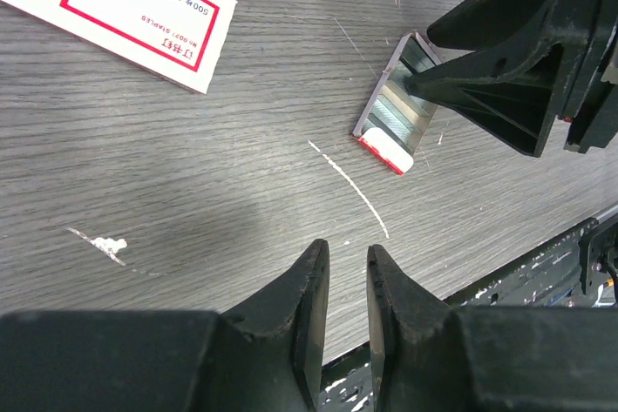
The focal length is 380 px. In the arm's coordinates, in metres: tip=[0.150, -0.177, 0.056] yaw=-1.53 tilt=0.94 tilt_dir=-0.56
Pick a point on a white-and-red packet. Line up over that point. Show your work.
White-and-red packet: at (162, 29)
Where the gripper would land: (286, 229)
Offset right in the image: about -0.055 m
Offset up in the image: about 0.081 m
Image right, in the arm's axes = (cos(yaw), sin(yaw)) = (cos(-1.53), sin(-1.53)) = (0.041, -0.999)
Image up, in the arm's axes = (-sin(yaw), cos(yaw)) = (0.999, 0.041)
Move = offset right * image right + offset up * image up = -0.055 * (0.041, -0.999) + 0.081 * (0.999, 0.041) = (0.079, 0.058) m
Target = tip + move = (0.150, -0.177) + (0.079, 0.058) = (0.229, -0.119) m
Length of the move = sqrt(0.079^2 + 0.058^2) = 0.098 m
Lined up before the move (within 0.02 m)? 0.098 >= 0.02, so no
